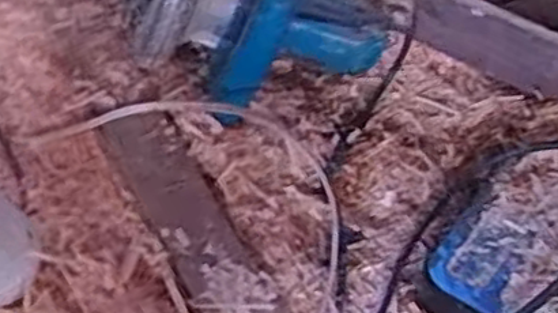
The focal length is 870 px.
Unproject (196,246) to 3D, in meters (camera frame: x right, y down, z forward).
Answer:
(-0.063, 0.070, 0.666)

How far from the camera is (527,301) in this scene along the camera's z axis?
23.51 inches

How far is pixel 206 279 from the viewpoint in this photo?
64.4 cm

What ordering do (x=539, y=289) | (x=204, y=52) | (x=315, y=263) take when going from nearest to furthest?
(x=539, y=289) → (x=315, y=263) → (x=204, y=52)

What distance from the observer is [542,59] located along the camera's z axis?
73.8 cm

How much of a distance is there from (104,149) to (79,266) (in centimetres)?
12.7

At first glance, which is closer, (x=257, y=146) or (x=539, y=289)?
(x=539, y=289)

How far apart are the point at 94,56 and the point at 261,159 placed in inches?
7.21

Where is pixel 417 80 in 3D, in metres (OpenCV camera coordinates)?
(0.132, -0.072, 0.827)

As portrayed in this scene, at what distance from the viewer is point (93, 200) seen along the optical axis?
72.1 centimetres

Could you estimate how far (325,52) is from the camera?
79.4 centimetres

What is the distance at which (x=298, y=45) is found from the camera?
0.795 metres

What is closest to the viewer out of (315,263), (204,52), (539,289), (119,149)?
(539,289)

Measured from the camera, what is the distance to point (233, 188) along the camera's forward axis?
71.6 centimetres

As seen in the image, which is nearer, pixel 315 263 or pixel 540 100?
pixel 315 263

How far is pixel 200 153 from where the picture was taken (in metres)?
0.741

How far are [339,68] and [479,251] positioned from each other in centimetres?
25.3

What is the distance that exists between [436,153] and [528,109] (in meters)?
0.088

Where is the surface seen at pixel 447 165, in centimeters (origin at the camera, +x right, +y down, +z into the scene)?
(14.6, 0.8, 74.7)

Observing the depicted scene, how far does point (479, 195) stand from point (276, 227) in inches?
6.52

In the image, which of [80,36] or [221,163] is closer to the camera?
[221,163]

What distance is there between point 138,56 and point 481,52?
0.310 metres

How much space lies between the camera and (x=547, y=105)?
2.424ft
